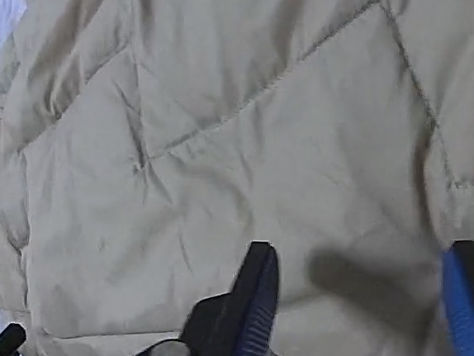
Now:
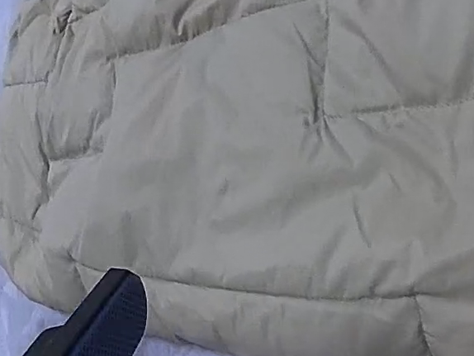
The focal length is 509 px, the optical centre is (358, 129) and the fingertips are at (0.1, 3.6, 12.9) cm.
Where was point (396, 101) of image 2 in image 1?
[194, 127]
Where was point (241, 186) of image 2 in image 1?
[111, 241]
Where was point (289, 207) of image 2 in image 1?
[144, 251]
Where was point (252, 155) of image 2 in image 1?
[110, 211]
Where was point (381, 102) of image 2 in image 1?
[183, 132]
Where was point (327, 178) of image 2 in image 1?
[159, 217]
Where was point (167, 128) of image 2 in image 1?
[58, 204]
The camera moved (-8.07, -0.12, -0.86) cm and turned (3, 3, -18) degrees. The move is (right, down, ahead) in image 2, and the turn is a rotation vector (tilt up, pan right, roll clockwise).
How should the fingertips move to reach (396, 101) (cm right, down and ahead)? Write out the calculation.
Match in image 1: (194, 127)
Lens distortion: small
Without the rotation = (194, 127) rotated by (-3, -3, 18) degrees = (169, 98)
Disparity in x = 169 - 396 = -227 px
Pixels from centre = 169 - 358 = -189 px
Depth = (focal length × move right - pixels from centre × move ahead) / disparity = (509 × (-8.07) - (-189) × (-0.86)) / (-227) = (-4107.63 - 162.54) / (-227) = -4270.17 / (-227) = 18.8 cm
Right of the camera = (x - centre x) × depth / focal length = (396 - 358) × 18.8 / 509 = 1.4 cm
Down from the camera = (y - centre y) × depth / focal length = (101 - 129) × 18.8 / 509 = -1.0 cm
Offset = (right, down, depth) - fingertips = (1.4, -1.0, 18.8) - (0.1, 3.6, 12.9) = (1.3, -4.6, 5.9) cm
Between the fingers? no
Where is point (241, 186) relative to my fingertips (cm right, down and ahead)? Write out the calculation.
Match in image 1: (111, 241)
Lens distortion: too large to triangulate
Depth ≈ 19.8 cm
Right of the camera ≈ -4.7 cm
Down from the camera ≈ 2.3 cm
Offset = (right, down, depth) - fingertips = (-4.7, 2.3, 19.8) - (0.1, 3.6, 12.9) = (-4.8, -1.3, 6.9) cm
Between the fingers? no
